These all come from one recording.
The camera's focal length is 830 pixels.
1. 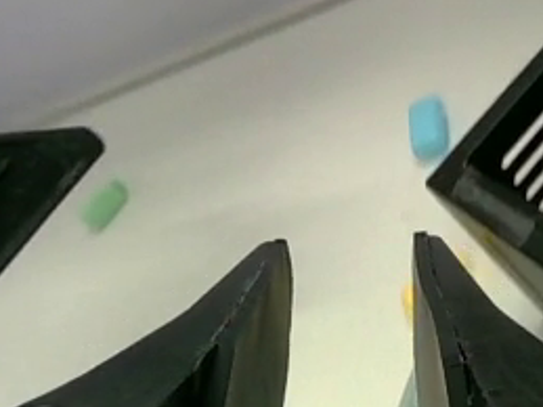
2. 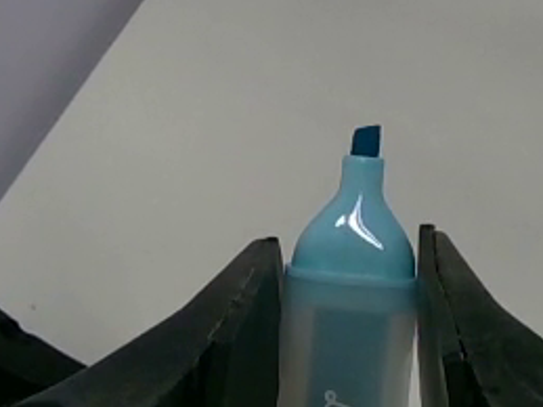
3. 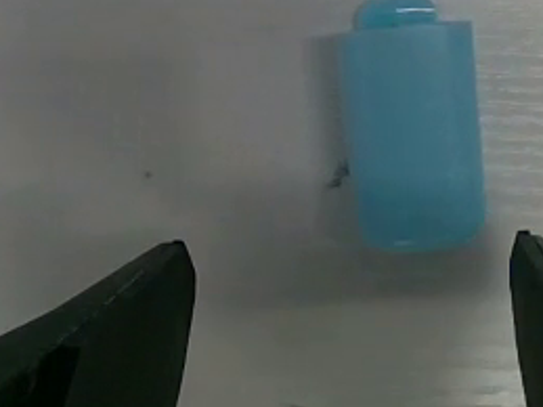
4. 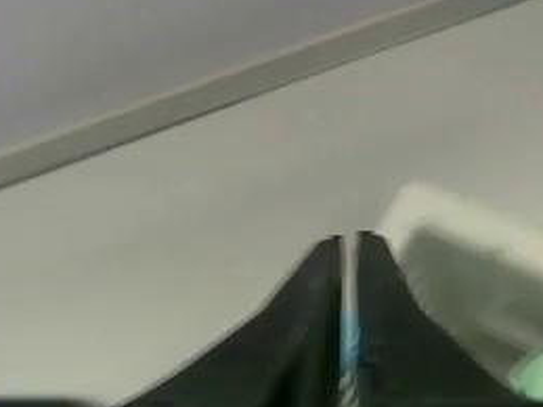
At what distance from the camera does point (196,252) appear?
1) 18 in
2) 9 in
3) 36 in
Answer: 1
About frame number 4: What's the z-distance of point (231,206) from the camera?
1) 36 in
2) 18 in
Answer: 2
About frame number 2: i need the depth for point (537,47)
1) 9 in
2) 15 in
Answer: 2
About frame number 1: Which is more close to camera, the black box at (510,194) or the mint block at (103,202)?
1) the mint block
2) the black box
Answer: 2
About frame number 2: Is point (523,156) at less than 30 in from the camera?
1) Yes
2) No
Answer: 1
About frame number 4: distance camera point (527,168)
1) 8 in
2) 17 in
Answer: 2
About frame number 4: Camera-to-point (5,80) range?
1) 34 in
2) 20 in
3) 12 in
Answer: 2
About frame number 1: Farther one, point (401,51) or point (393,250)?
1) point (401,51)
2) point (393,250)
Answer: 1
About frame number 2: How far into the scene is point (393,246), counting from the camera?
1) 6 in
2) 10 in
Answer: 1
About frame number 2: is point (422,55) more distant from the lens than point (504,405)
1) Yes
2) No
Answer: 1
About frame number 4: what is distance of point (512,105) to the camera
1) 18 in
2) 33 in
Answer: 1
